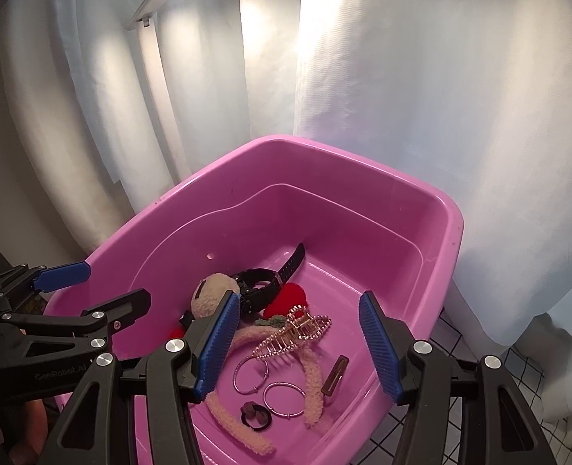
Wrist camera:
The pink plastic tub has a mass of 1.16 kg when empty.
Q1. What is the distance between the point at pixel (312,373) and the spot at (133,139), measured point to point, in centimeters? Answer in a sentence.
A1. The distance of the point at pixel (312,373) from the spot at (133,139) is about 42.7 centimeters.

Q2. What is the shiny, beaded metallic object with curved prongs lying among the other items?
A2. A hair claw clip

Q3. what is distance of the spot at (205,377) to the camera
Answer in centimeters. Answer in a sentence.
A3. Seen from the camera, the spot at (205,377) lies at a depth of 7.0 centimeters.

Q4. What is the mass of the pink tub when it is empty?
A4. The empty pink tub has a mass of 1.16 kg.

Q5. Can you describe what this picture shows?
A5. Black gripper fingers with blue pads reach over a pink plastic tub holding small accessories, including a claw clip, hoops and a black strap, with pale curtains behind it.

